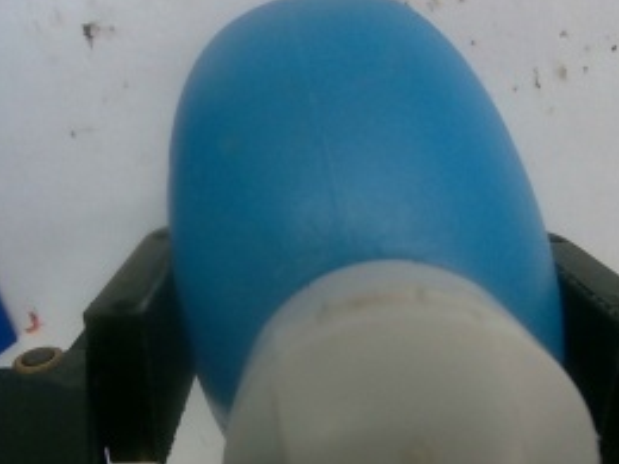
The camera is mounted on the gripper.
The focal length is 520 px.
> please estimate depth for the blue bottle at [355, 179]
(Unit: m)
about 0.070m
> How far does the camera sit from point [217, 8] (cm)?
about 21.0cm
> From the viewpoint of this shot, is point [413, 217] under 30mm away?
no
